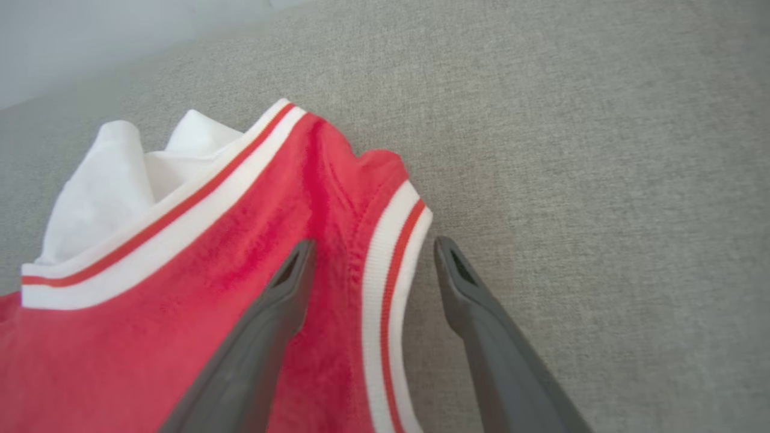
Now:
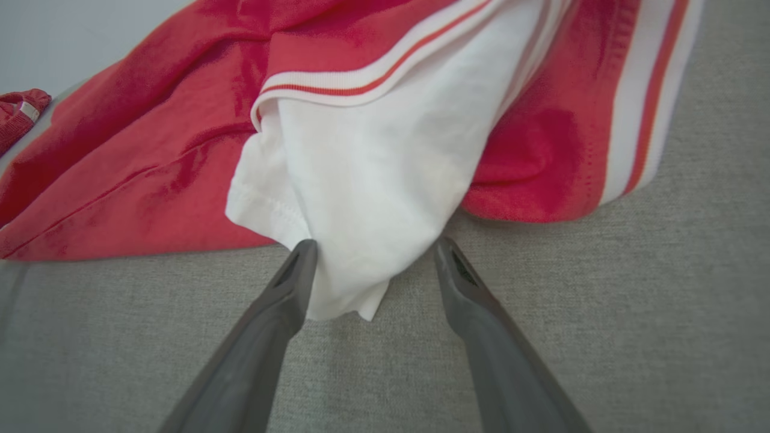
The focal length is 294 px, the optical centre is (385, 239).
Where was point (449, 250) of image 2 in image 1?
on the gripper
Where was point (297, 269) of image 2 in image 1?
on the gripper
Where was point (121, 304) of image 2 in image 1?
out of view
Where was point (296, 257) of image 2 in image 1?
on the gripper
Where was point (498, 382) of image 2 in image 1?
on the gripper
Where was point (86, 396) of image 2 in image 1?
out of view
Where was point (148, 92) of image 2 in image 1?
out of view
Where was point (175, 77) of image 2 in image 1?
out of view
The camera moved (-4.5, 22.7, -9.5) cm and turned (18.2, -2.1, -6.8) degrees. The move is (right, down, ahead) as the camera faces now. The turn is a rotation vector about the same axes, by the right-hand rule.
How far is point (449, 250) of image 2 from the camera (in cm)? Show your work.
Match in image 1: it moves with the camera, so can't triangulate
Depth ≈ 10.0 cm
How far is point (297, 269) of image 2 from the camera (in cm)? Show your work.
Match in image 1: it moves with the camera, so can't triangulate
Depth ≈ 9.3 cm
